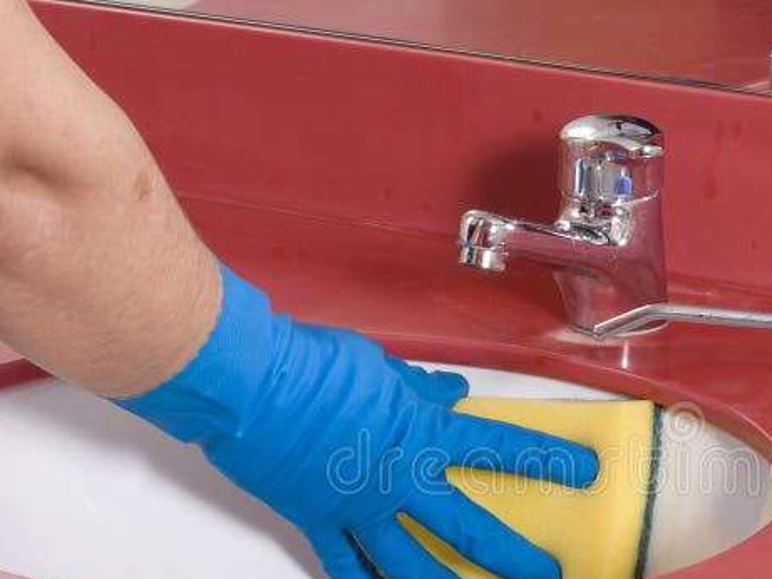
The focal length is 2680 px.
the blue rubber glove at (357, 449) width (real): 0.09m
distance from the yellow sponge at (568, 511) to the glove cuff at (218, 370): 0.18m
the yellow sponge range from camera: 1.27m
